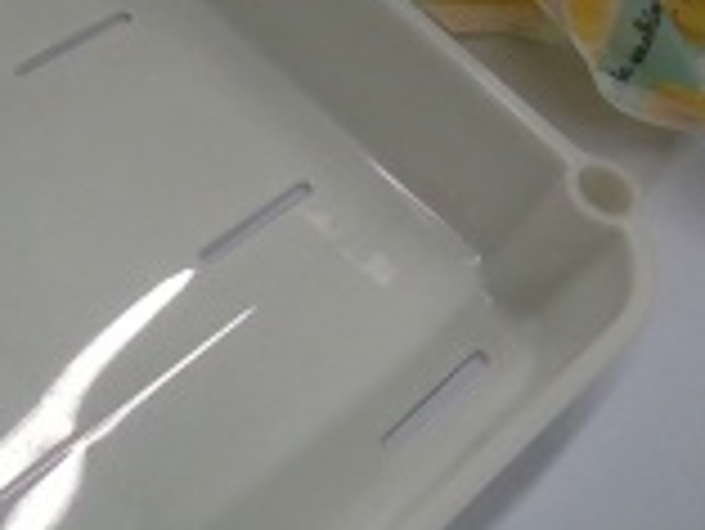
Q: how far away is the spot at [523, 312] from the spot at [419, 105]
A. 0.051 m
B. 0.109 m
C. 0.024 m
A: A
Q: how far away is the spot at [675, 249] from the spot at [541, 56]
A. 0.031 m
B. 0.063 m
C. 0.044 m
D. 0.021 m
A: B
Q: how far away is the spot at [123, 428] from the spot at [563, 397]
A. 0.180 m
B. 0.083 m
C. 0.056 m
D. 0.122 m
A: B
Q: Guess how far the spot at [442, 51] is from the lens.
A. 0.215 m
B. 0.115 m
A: A
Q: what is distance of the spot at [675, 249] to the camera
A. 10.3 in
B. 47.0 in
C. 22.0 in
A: A
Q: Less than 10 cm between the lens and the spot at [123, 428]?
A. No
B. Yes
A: A
